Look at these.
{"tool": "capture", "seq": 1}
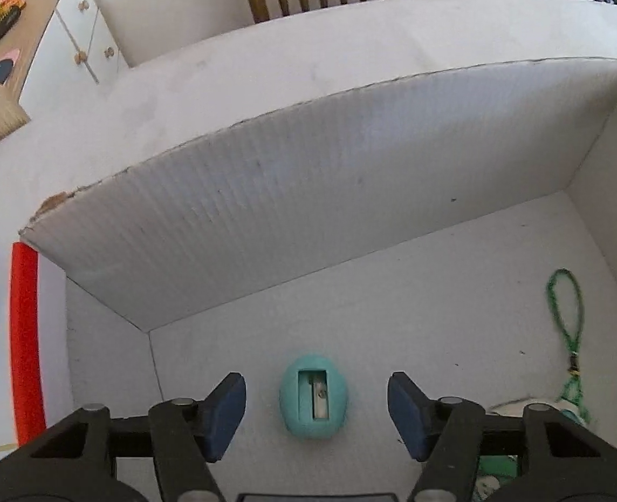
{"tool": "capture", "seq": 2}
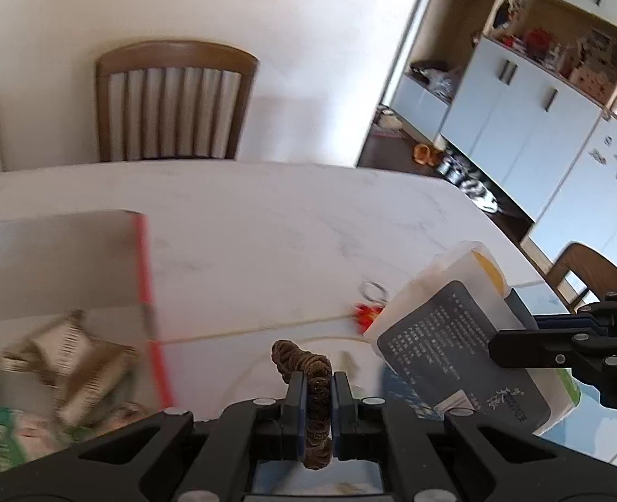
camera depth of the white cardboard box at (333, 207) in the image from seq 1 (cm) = 17.5
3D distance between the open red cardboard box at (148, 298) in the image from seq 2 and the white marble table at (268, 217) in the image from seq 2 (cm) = 27.9
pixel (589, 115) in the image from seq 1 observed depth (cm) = 15.8
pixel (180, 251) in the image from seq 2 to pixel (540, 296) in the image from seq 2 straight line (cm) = 51.4
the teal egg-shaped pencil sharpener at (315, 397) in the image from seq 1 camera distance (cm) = 17.1
